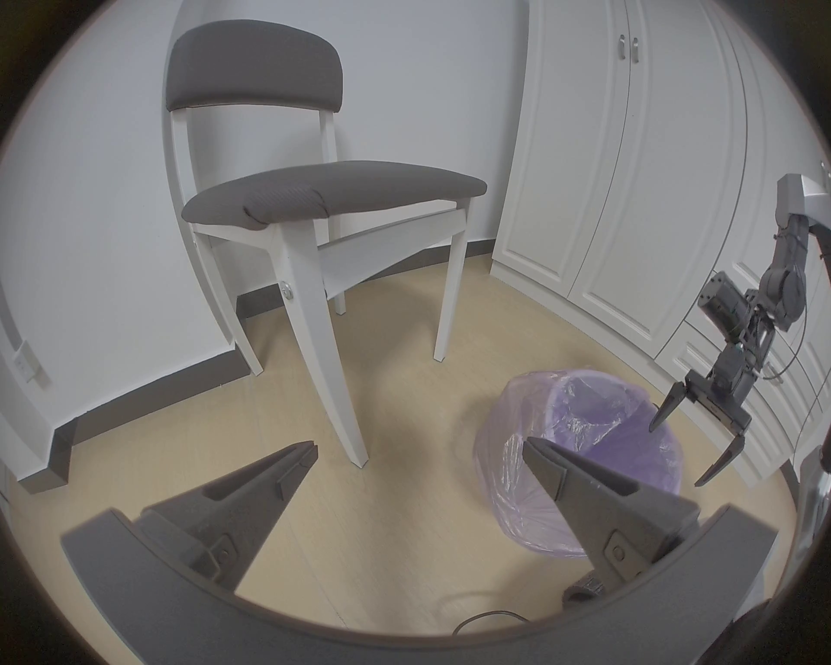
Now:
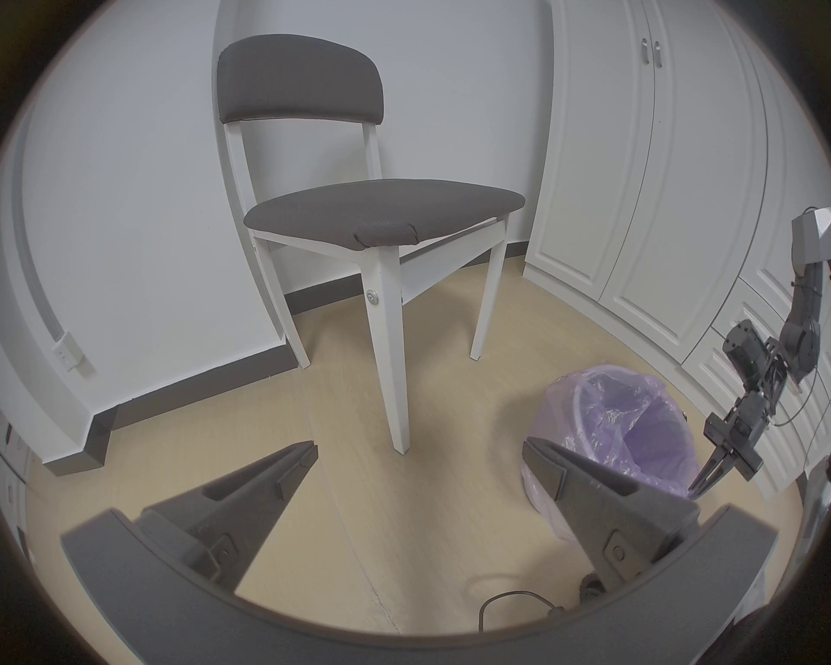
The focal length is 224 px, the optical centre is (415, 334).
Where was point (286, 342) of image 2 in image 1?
[235, 347]
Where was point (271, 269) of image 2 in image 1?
[213, 267]
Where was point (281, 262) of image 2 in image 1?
[234, 262]
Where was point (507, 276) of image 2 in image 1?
[474, 274]
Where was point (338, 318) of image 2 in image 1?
hidden
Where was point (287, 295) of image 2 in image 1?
[240, 296]
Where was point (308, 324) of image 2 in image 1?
[262, 327]
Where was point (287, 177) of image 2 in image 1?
[241, 170]
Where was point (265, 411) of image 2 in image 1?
[215, 422]
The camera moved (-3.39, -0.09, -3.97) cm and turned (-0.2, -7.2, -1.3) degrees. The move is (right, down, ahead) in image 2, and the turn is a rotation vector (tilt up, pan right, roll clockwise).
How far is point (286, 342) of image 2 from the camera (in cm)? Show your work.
Match in image 1: (235, 347)
Lens distortion: too large to triangulate
Depth by eye ≈ 54.0 cm
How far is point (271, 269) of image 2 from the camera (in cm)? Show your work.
Match in image 1: (213, 267)
Lens distortion: too large to triangulate
Depth by eye ≈ 40.3 cm
